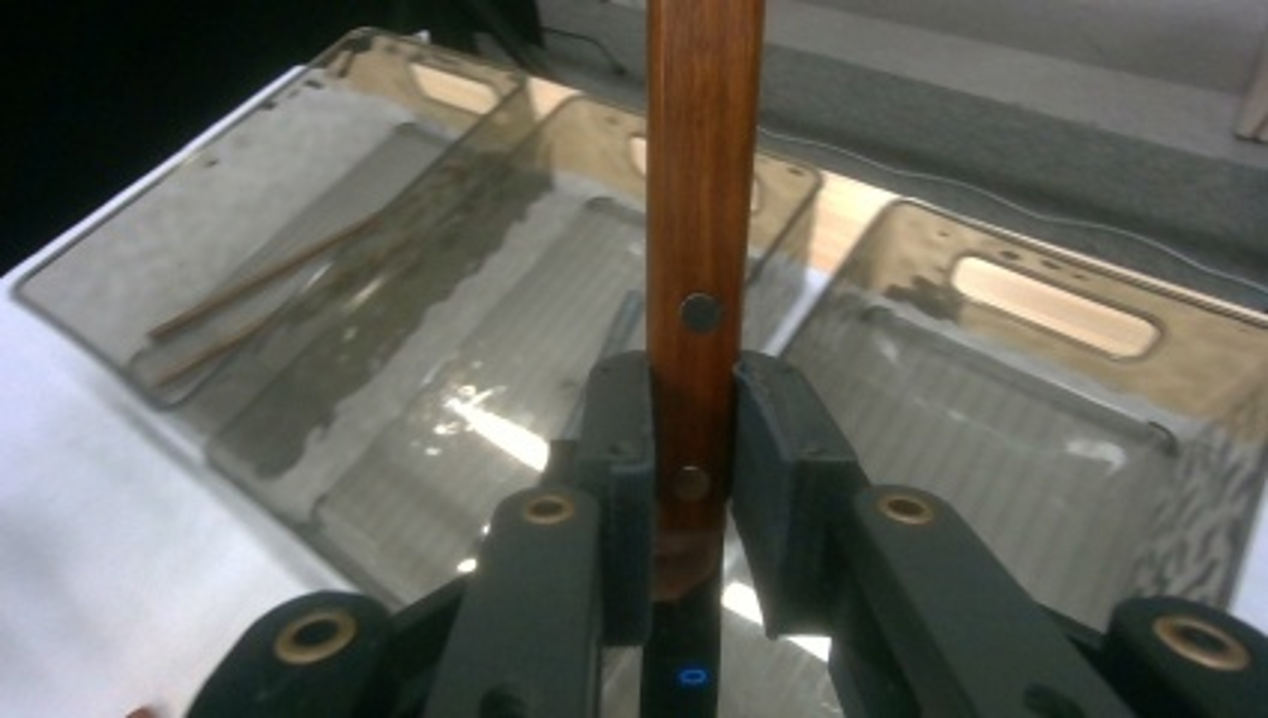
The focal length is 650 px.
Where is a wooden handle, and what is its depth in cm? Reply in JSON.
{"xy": [701, 31], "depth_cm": 7.6}
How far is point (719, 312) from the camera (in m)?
0.082
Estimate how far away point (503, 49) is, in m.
1.523
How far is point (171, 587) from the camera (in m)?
0.316
